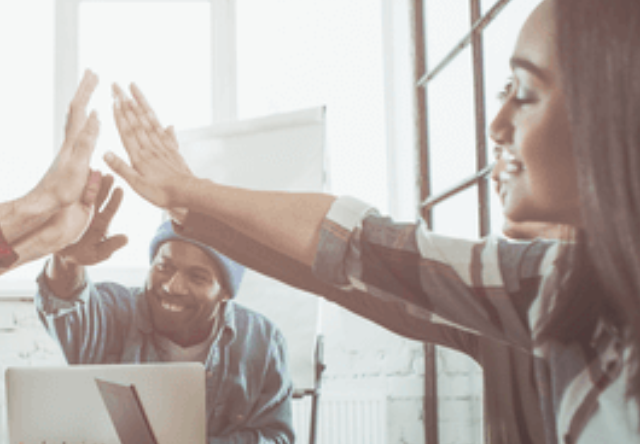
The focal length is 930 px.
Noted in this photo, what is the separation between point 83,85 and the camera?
183 centimetres

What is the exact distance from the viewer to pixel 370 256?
120 centimetres

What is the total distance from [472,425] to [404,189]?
123 centimetres

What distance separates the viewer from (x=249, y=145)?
12.9 feet

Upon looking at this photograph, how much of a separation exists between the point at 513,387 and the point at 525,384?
4 centimetres

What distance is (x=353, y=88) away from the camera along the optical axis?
455 cm

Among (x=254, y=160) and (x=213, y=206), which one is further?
(x=254, y=160)

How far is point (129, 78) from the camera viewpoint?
441 cm

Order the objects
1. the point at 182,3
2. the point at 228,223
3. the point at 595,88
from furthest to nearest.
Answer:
the point at 182,3 → the point at 228,223 → the point at 595,88

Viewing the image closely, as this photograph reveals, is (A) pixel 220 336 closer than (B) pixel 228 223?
No

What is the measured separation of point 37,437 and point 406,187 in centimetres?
310

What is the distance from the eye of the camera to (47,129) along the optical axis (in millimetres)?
4285

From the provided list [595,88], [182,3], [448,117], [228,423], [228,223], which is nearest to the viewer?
[595,88]

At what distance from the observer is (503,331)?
3.79 feet

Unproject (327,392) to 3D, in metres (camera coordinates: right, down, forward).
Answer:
(0.03, 0.76, 4.17)

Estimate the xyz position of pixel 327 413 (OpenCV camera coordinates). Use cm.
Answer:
(3, 85, 414)

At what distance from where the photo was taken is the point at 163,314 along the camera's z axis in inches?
108

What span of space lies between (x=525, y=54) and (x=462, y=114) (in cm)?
253

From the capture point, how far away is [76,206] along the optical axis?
1.74m

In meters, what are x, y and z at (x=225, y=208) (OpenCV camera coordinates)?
(-0.14, -0.02, 1.37)

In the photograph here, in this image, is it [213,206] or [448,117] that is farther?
[448,117]

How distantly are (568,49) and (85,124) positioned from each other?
106 centimetres

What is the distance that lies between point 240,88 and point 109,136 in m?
0.66
